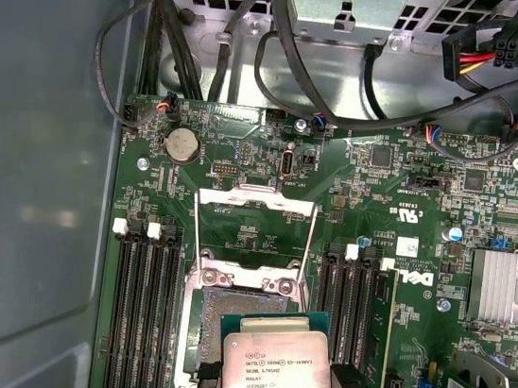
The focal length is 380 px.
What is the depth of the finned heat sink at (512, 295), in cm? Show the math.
True span ≈ 4.1 cm
Edge pixels: (509, 323), (517, 253)
Span in the image = √((517 − 509)² + (323 − 253)²) = 70 px
Distance from the camera = focal length × true span ÷ span in the image = 380 × 4.1 ÷ 70 = 22.3 cm
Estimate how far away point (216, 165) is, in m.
0.23
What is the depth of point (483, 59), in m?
0.19
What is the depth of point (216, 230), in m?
0.23
